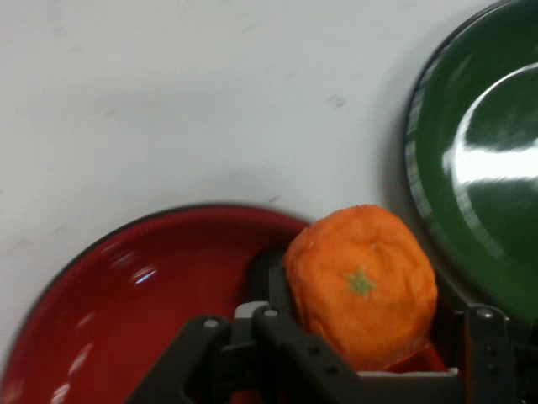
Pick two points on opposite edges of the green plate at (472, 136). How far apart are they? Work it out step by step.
Real size: about 15.7 cm
Edges: (471, 19), (471, 282)
Size in pixels = 282 - 19 = 263 px
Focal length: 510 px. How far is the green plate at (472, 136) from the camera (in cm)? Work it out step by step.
Depth = focal length * real size / size in pixels = 510 * 15.7 / 263 = 30.4 cm
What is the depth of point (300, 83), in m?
0.341
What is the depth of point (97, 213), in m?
0.330
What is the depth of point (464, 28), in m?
0.309
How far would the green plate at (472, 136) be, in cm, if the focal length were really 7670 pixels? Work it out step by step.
Depth = focal length * real size / size in pixels = 7670 * 15.7 / 263 = 457.9 cm
